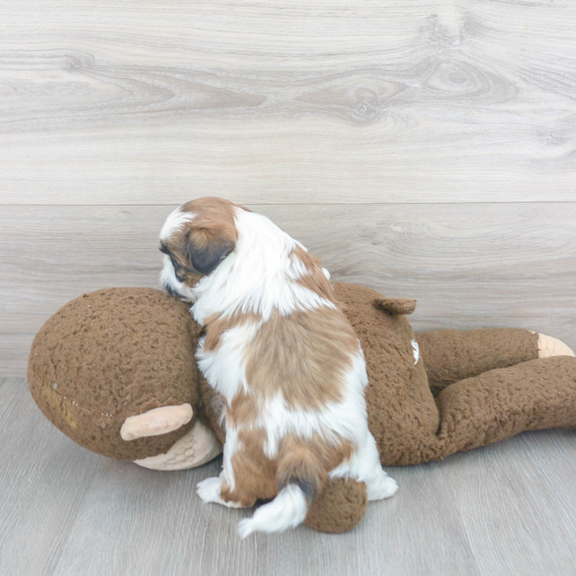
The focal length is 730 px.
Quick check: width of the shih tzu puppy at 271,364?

12.3 cm

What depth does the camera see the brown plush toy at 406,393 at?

65.2 cm

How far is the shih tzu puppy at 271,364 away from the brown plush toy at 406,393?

14.9 cm

